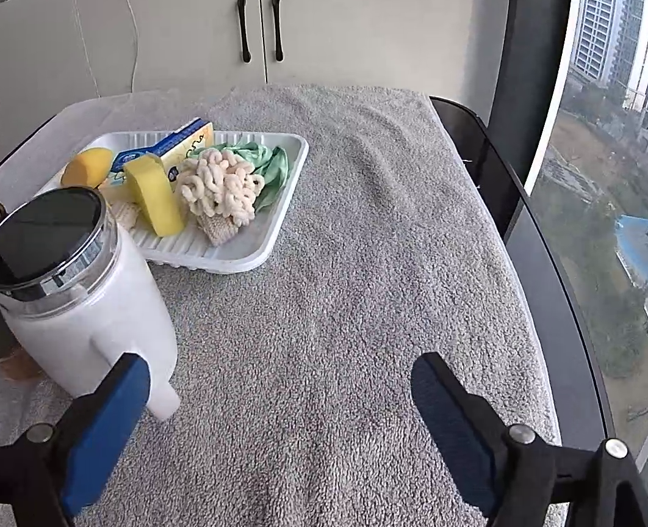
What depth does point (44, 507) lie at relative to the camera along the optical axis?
0.04m

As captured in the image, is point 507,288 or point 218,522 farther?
point 507,288

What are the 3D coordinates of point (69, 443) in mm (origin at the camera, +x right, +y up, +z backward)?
(-54, -41, -61)

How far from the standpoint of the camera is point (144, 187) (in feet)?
0.89

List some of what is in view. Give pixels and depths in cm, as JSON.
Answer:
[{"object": "grey towel", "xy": [338, 290], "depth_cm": 27.5}, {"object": "cream knotted cloth", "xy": [220, 187], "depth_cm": 27.3}, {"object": "mint-green cloth", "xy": [272, 165], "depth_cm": 31.6}]

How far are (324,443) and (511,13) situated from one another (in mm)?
689

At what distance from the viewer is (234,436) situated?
19.6cm

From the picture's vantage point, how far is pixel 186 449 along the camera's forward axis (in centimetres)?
18.6

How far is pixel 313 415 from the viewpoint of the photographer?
0.679ft

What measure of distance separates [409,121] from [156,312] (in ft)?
1.39

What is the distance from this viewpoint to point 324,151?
0.41 metres

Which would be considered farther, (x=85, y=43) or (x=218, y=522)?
(x=85, y=43)

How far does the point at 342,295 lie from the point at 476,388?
117 millimetres

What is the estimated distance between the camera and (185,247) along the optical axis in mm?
298

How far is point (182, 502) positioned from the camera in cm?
16.4

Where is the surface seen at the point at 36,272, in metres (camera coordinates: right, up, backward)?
(-0.118, -0.005, -0.121)

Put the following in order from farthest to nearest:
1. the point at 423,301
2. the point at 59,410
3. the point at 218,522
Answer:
the point at 423,301 → the point at 59,410 → the point at 218,522

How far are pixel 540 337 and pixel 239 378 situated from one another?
0.22 m
